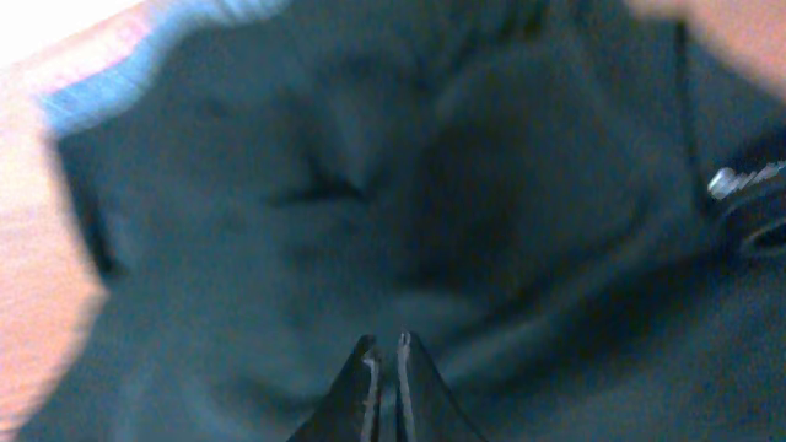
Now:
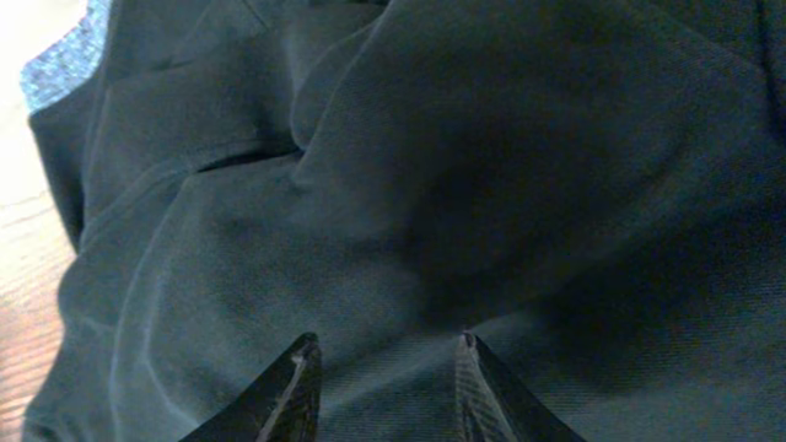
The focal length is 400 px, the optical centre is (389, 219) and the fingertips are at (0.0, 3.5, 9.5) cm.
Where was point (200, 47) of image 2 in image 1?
[254, 97]
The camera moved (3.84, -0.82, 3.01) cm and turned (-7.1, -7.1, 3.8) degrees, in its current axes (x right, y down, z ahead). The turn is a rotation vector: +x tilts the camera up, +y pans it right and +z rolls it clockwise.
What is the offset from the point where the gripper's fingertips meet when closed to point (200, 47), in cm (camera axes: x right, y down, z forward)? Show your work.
In image 1: (254, 97)
Lens distortion: small
With the camera's turn undone = (254, 97) rotated by (7.1, 7.1, -3.8) degrees = (293, 54)
Disparity in x = 293 - 200 = 93 px
Pixels from centre = 293 - 389 = -96 px
Depth = (focal length · move right - pixels from centre · move ahead) / disparity = (400 · 3.84 - (-96) · 3.01) / 93 = (1536 - (-288.96)) / 93 = 1824.96 / 93 = 19.6 cm
Right of the camera ≈ -9.4 cm
Down from the camera ≈ -8.6 cm
From the fingertips = (right, down, depth) - fingertips = (-9.4, -8.6, 19.6) - (0.0, 3.5, 9.5) = (-9.4, -12.1, 10.1) cm
Is that point where the fingertips would close? no
